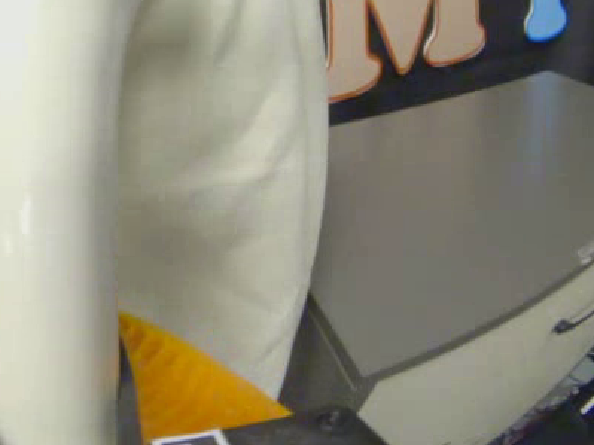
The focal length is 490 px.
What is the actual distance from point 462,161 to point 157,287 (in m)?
0.333

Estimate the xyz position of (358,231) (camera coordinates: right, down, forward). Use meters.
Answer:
(0.045, 0.009, 0.355)

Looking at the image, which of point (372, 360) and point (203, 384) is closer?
point (203, 384)

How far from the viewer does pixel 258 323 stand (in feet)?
0.769

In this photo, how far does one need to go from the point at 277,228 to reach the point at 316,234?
0.130 ft

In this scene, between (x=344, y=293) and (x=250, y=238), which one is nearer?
(x=250, y=238)

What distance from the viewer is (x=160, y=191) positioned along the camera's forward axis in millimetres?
185

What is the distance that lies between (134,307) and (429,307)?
6.78 inches

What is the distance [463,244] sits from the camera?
335mm

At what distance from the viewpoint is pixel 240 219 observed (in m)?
0.204

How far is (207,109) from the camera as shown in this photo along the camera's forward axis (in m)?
0.178

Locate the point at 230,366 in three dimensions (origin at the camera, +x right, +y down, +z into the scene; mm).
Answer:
(-27, 84, 242)

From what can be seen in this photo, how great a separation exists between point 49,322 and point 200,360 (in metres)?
0.045

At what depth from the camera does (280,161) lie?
201 millimetres

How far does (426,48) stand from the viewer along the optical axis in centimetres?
67.2

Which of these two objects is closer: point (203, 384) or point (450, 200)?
point (203, 384)

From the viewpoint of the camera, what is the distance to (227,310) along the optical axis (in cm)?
22.4

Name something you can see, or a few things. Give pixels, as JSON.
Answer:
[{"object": "garment steamer", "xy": [39, 162]}, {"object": "grey cabinet", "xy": [478, 222]}]
